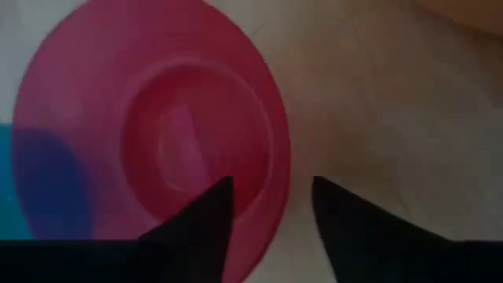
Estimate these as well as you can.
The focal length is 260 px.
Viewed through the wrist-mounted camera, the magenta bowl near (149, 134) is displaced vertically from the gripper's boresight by 1.0 cm up.
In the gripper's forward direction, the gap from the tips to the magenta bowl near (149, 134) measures 4.3 cm.
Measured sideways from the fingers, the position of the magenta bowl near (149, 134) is 7.0 cm to the left.
